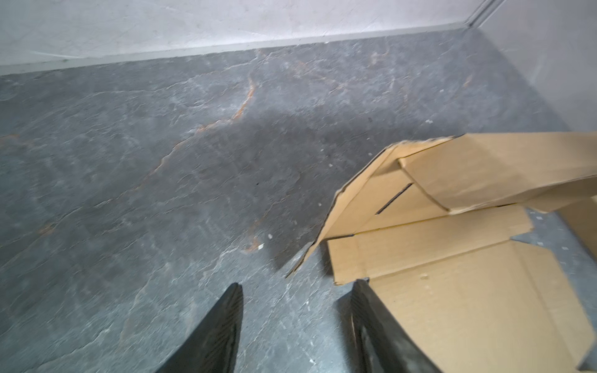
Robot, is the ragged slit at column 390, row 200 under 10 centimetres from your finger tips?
no

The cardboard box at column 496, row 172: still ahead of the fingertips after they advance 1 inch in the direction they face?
yes

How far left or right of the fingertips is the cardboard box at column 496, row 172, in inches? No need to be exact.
right: 4 inches

